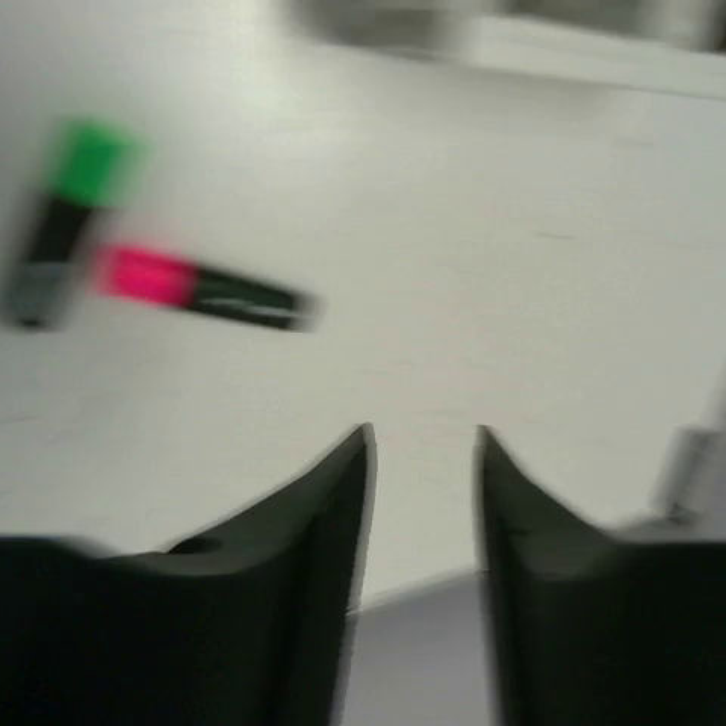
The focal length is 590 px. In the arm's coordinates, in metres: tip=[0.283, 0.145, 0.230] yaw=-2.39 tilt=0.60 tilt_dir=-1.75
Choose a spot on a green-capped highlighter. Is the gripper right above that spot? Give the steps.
Green-capped highlighter: at (70, 220)
Going straight down, the gripper lands at: (239, 211)
Error right in the picture ≈ -0.079 m
Error up in the picture ≈ 0.007 m
Picture right, in the arm's axes = (cos(yaw), sin(yaw)) = (cos(-2.39), sin(-2.39)) = (-0.731, -0.683)
Picture up, in the arm's axes = (-sin(yaw), cos(yaw)) = (0.683, -0.731)
Move = error right * picture right + error up * picture up = -0.079 * (-0.731, -0.683) + 0.007 * (0.683, -0.731) = (0.063, 0.049) m
Goal = tip + move = (0.283, 0.145) + (0.063, 0.049) = (0.346, 0.194) m
Length of the move = sqrt(0.063^2 + 0.049^2) = 0.080 m
Lined up (within 0.02 m)? 0.080 >= 0.02, so no
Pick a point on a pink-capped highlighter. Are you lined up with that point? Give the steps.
Pink-capped highlighter: at (191, 288)
Going straight down, the gripper lands at: (239, 211)
Error right in the picture ≈ -0.034 m
Error up in the picture ≈ -0.034 m
Picture right, in the arm's axes = (cos(yaw), sin(yaw)) = (cos(-2.39), sin(-2.39)) = (-0.731, -0.683)
Picture up, in the arm's axes = (-sin(yaw), cos(yaw)) = (0.683, -0.731)
Move = error right * picture right + error up * picture up = -0.034 * (-0.731, -0.683) + (-0.034) * (0.683, -0.731) = (0.002, 0.048) m
Goal = tip + move = (0.283, 0.145) + (0.002, 0.048) = (0.285, 0.193) m
Length of the move = sqrt(0.002^2 + 0.048^2) = 0.048 m
Lined up (within 0.02 m)? 0.048 >= 0.02, so no
